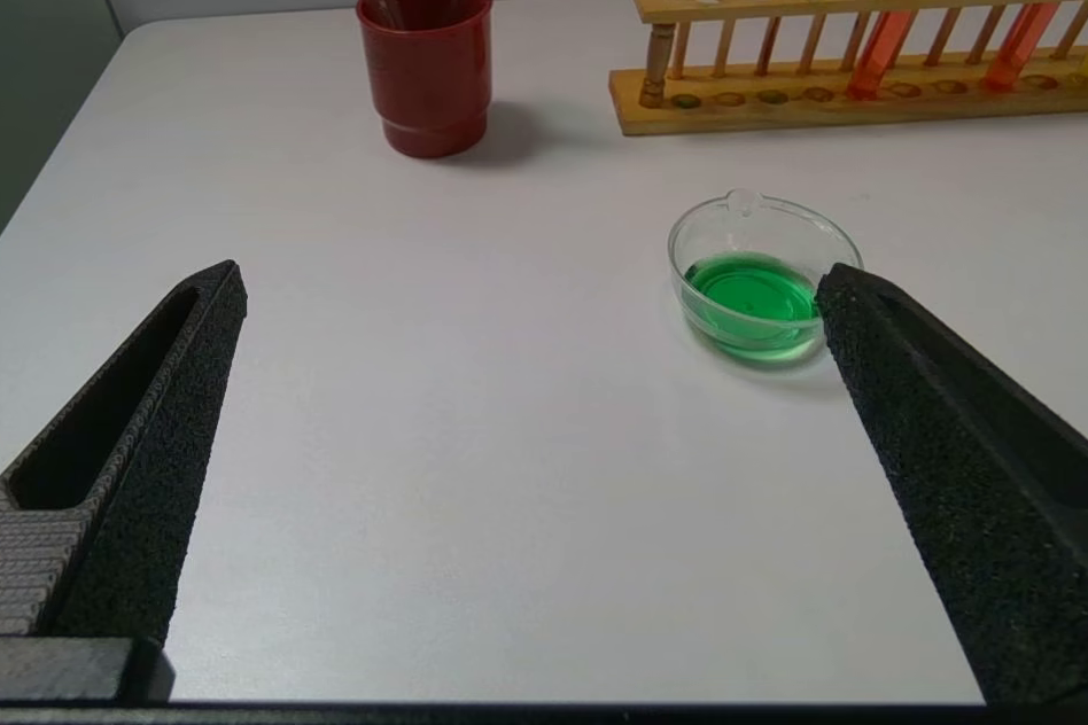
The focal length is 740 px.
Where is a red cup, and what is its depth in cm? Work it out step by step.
Location: (425, 60)
Edge pixels: (367, 66), (490, 66)
Size in the image = 490 − 367 = 123 px
Physical size ≈ 7.4 cm
Depth = focal length × physical size / size in the image = 740 × 7.4 / 123 = 44.5 cm
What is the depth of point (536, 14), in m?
0.607
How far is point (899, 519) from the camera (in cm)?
29.8
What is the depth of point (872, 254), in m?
0.404
